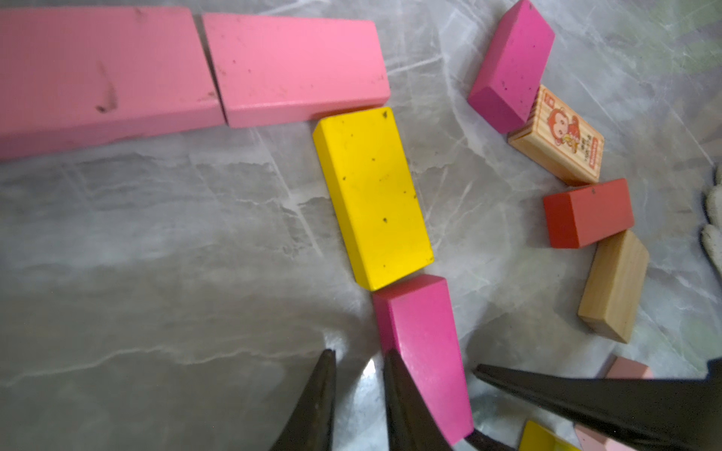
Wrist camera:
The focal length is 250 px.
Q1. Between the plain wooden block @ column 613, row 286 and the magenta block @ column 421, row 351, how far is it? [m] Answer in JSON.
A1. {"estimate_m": 0.138}

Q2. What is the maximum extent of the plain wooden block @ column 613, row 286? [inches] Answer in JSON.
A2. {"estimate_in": 2.5}

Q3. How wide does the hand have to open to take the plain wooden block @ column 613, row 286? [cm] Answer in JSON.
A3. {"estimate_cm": 3.3}

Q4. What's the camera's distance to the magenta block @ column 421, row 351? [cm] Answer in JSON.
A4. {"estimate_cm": 9.6}

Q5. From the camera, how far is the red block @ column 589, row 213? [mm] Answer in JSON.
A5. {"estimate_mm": 143}

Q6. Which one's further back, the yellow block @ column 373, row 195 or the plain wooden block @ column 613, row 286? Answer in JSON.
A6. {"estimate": "plain wooden block"}

